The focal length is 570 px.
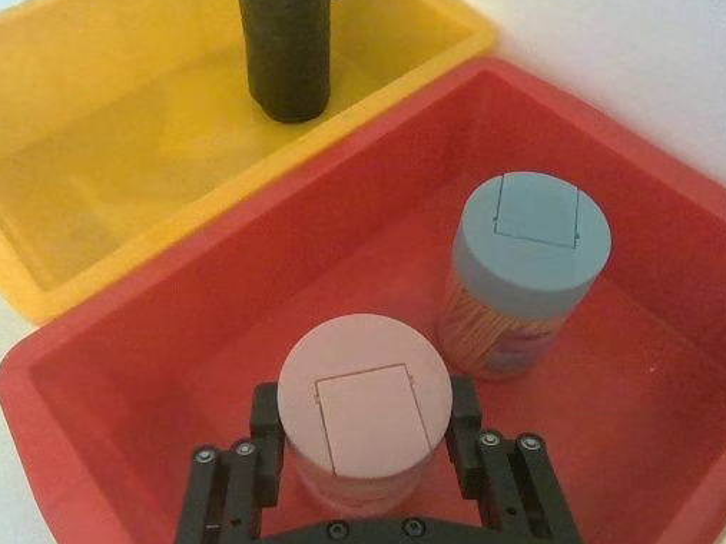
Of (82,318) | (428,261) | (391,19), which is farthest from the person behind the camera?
(391,19)

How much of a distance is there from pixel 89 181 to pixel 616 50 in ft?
0.857

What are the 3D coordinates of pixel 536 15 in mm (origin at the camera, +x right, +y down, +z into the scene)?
(76, -113, 250)

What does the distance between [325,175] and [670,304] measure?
158 millimetres

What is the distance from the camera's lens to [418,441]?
149mm

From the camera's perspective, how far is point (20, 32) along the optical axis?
271mm

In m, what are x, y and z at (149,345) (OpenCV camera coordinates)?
(-0.080, 0.028, 0.206)

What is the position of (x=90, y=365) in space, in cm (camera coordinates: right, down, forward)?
(-9.3, 3.2, 18.9)

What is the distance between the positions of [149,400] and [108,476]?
0.059 m

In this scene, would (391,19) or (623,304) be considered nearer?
(623,304)

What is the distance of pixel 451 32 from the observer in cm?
27.2

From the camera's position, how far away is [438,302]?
0.260m

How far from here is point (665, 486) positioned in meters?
0.191

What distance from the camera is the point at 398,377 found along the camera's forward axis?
0.157 metres

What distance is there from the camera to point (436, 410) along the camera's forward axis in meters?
0.153

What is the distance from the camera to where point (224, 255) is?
204mm

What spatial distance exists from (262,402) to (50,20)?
0.787ft

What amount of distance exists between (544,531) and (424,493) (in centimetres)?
10.2

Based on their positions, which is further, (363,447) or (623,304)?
(623,304)

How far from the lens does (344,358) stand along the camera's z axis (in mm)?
159

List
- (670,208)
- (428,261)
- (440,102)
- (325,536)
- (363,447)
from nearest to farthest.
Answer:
(325,536) < (363,447) < (670,208) < (440,102) < (428,261)

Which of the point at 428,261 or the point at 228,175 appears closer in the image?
the point at 428,261

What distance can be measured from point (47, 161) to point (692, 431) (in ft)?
1.103
